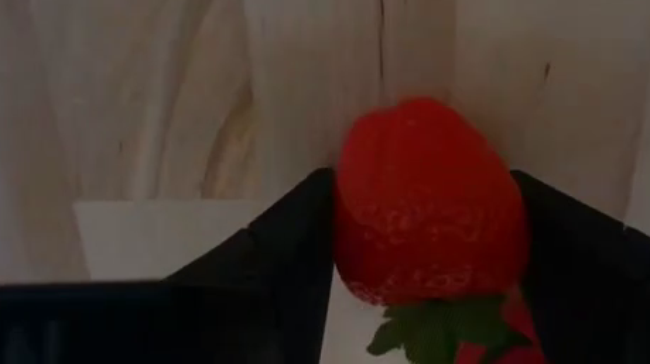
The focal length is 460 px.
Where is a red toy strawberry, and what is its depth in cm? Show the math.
Pixel: (433, 239)
Opposite edges: (335, 235), (527, 228)
Apparent span = sqrt((527 - 335)^2 + (235 - 228)^2) = 192 px
Actual span ≈ 3.7 cm
Distance = focal length * actual span / apparent span = 460 * 3.7 / 192 = 8.9 cm
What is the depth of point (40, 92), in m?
0.103
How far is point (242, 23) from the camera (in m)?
0.100
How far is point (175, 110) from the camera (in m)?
0.106
